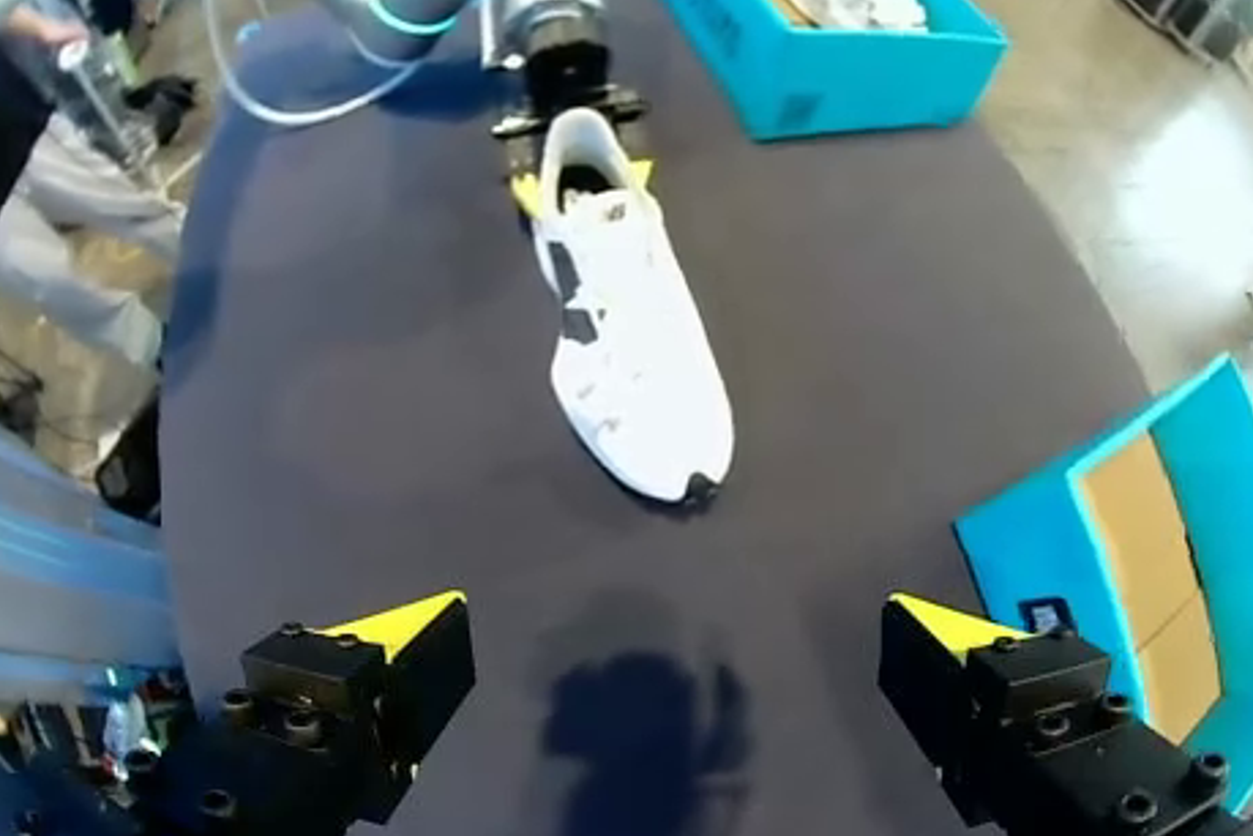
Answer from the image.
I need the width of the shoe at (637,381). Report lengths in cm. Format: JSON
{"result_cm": 9.1}
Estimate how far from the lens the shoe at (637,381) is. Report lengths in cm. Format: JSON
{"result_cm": 35.8}
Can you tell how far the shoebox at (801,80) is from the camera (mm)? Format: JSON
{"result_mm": 475}
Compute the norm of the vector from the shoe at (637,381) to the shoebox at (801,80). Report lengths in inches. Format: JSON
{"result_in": 13.4}
